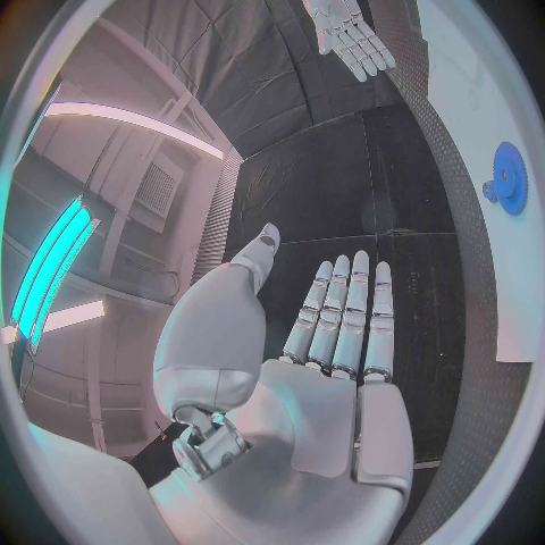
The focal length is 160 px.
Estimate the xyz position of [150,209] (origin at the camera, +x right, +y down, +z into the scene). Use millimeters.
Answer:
(-1508, -618, 1442)

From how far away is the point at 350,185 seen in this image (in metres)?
0.720

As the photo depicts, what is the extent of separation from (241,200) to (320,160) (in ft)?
2.189

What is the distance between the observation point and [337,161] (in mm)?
791

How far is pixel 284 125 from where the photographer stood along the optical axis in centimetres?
101.6

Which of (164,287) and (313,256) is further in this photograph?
(164,287)

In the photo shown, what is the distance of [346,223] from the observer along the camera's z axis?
691 millimetres

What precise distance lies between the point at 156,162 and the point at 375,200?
7.549 ft

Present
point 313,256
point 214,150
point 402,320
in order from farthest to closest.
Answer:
point 214,150
point 313,256
point 402,320

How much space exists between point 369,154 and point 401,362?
85.1 cm

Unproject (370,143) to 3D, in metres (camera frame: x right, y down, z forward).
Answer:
(0.566, -0.620, 0.696)

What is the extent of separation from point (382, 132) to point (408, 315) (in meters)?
0.857

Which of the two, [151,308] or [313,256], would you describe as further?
[151,308]

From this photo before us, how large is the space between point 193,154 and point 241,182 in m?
1.299

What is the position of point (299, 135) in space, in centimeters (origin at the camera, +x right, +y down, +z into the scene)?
(18.4, -86.6, 102.4)

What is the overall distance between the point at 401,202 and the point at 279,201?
69.9cm

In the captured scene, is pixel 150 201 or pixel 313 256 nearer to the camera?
pixel 313 256

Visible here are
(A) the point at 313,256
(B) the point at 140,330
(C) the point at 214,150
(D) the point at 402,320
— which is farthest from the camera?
(C) the point at 214,150

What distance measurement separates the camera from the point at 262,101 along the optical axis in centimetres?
86.5

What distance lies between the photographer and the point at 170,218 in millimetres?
1671

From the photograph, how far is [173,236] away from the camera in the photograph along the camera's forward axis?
5.607 ft

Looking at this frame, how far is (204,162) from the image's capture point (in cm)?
195.5

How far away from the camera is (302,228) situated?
819mm
